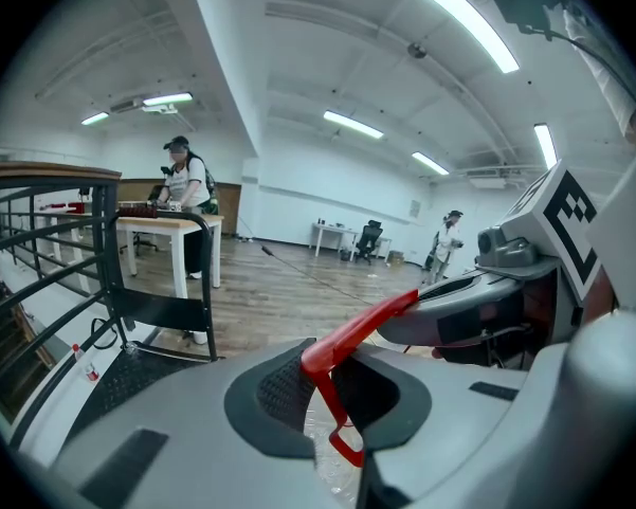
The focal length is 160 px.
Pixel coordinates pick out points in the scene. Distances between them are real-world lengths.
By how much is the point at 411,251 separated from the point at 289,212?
4551 mm

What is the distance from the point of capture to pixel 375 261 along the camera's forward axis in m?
4.61

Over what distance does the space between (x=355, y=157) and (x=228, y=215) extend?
3.92m

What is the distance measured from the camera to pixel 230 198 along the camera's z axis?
12.792ft

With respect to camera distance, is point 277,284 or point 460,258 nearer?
point 277,284

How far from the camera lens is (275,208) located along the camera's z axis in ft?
13.96

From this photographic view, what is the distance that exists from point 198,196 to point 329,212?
360.9 cm

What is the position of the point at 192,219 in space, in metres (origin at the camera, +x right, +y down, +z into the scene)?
(-0.440, -0.125, 0.475)

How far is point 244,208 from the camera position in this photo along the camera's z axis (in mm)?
3925

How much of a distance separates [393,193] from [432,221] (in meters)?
1.79

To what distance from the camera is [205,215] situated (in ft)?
4.36

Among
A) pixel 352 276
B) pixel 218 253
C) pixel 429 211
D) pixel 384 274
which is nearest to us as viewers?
pixel 218 253

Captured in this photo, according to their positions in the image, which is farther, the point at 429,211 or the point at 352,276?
the point at 429,211

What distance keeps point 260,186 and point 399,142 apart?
12.539 feet

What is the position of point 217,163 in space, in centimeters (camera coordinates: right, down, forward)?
(-261.8, -239.4, 350.0)

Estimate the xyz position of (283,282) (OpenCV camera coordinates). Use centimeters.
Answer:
(-46.3, 36.5, 208.5)

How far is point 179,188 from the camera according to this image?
1251 mm

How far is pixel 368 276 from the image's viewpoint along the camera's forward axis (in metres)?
3.07

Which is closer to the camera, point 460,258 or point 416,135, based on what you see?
point 416,135

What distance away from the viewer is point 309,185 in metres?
4.21

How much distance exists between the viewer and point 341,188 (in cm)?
440.2

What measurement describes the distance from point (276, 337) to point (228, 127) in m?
4.96

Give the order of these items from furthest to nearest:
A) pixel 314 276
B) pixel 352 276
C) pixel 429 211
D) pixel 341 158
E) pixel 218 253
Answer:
1. pixel 429 211
2. pixel 341 158
3. pixel 352 276
4. pixel 314 276
5. pixel 218 253
